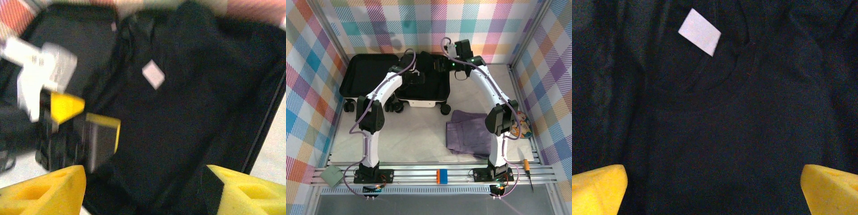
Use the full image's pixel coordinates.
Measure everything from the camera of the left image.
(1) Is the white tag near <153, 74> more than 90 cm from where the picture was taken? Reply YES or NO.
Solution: NO
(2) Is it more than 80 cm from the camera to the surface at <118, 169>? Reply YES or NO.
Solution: NO
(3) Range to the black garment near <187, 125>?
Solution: 32 cm
